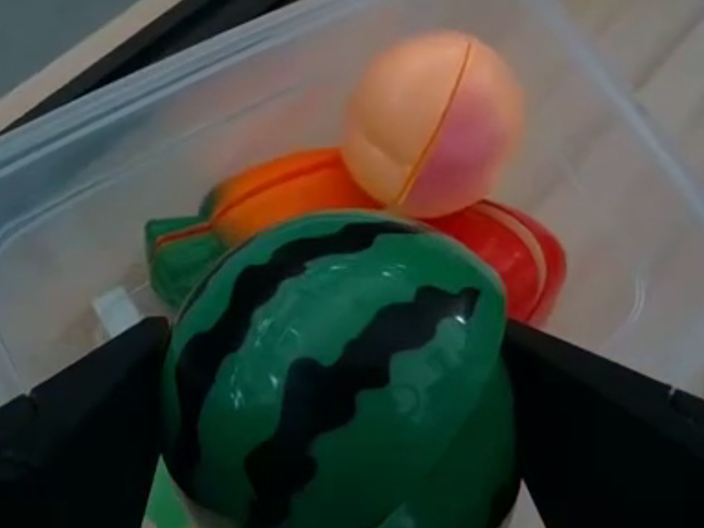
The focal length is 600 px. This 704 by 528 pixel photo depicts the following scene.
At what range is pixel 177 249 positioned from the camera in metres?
0.171

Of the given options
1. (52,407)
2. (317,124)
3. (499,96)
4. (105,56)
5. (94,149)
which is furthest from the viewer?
(105,56)

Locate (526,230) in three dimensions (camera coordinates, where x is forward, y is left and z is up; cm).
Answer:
(17.9, -5.0, 1.0)

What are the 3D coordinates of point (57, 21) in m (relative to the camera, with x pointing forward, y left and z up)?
(1.110, 0.585, 0.485)

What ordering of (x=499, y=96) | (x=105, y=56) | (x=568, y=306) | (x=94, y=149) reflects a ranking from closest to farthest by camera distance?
(x=94, y=149), (x=499, y=96), (x=105, y=56), (x=568, y=306)

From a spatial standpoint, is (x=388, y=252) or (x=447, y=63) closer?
(x=388, y=252)

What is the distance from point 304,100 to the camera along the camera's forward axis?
0.173 meters

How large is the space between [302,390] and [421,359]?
0.60 inches

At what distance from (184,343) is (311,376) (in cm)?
2.0

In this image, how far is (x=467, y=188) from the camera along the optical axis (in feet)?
0.552

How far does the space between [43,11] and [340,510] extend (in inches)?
51.79

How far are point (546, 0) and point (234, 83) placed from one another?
8.7 cm

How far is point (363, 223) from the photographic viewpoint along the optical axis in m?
0.087

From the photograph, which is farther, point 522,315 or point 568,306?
point 568,306

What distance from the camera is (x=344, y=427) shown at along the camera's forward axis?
7.2 centimetres

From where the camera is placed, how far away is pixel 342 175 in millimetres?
180

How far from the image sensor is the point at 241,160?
0.640 ft

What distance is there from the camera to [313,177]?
0.180 m

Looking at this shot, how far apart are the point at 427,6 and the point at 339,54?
28 mm

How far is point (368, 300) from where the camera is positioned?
0.251 feet

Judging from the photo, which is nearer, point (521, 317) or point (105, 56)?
point (521, 317)

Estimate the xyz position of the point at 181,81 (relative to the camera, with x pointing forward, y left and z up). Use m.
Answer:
(0.136, 0.040, 0.043)

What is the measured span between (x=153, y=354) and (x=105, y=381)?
0.013 meters
